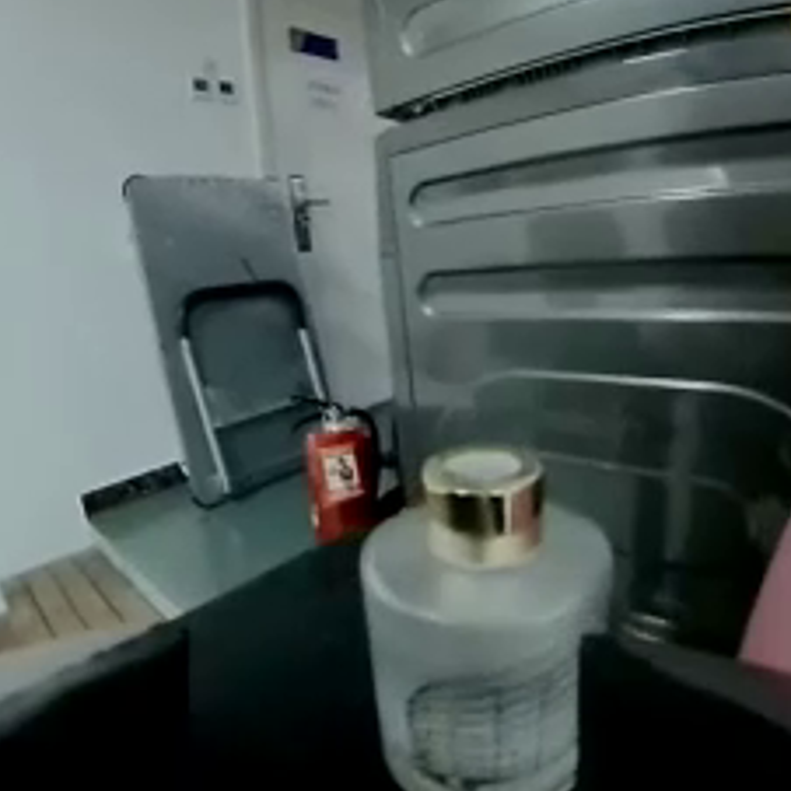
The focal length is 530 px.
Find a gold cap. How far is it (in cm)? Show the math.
Pixel: (460, 505)
Endpoints: (428, 505), (540, 505)
Span in pixels = 540 − 428 = 112 px
True span ≈ 2.9 cm
Depth = focal length × true span / span in pixels = 530 × 2.9 / 112 = 13.7 cm
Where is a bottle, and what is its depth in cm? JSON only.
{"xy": [505, 561], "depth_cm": 13.0}
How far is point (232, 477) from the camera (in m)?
1.75
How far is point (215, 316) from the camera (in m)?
1.76
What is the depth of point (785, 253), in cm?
32.1
